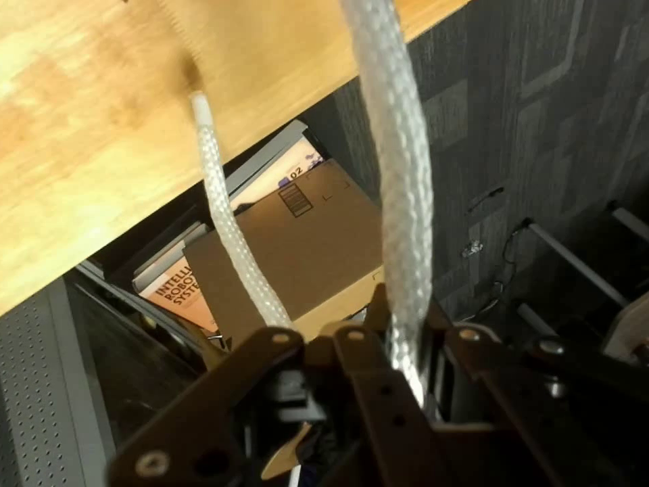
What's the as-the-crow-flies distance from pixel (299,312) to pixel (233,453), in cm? ~69 centimetres
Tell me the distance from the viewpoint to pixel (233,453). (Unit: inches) ~4 inches
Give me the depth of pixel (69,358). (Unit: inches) ~45 inches
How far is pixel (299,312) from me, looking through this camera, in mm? ~775 millimetres
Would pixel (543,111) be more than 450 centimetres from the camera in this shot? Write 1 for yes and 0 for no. 0
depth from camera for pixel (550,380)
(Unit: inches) ~4 inches
